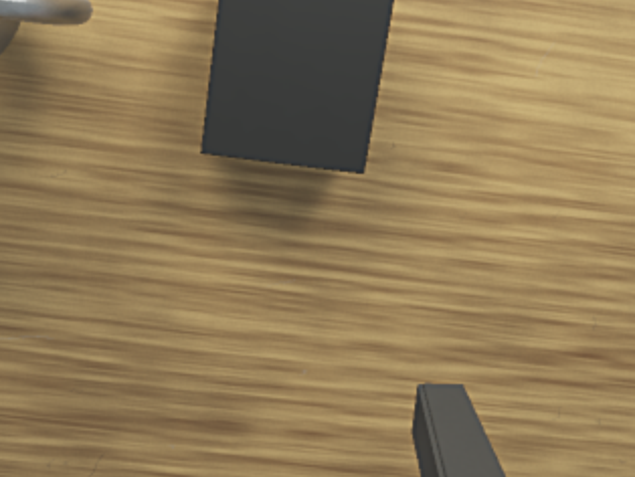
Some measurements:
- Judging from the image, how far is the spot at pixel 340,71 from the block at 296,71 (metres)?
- Approx. 0.016 metres
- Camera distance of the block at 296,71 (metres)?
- Approx. 0.279 metres
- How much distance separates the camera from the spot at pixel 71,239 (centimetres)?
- Approx. 33.4 centimetres
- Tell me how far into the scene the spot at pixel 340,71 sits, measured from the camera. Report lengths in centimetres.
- Approx. 28.1 centimetres
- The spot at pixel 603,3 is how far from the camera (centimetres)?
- Approx. 32.9 centimetres
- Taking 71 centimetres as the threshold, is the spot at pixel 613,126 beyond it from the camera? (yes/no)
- No
